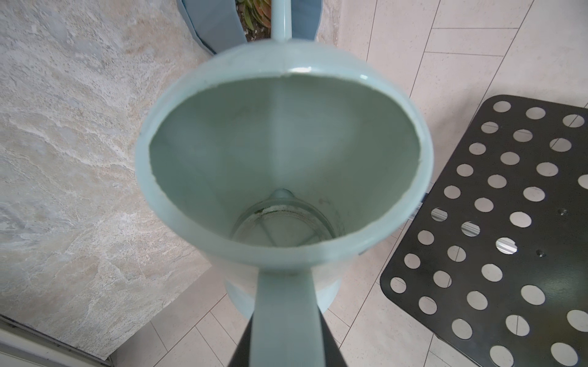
[INFO] the succulent @ <254, 12> observed depth: 0.24m.
[INFO] far object the spot at pixel <62, 61> vs the spot at pixel <70, 338>: The spot at pixel <70, 338>.
[INFO] the spot at pixel <93, 172> distance from viewpoint: 0.25m.
[INFO] the spot at pixel <212, 346> observed depth: 0.42m.
[INFO] camera range to the spot at pixel <73, 157>: 0.23m.
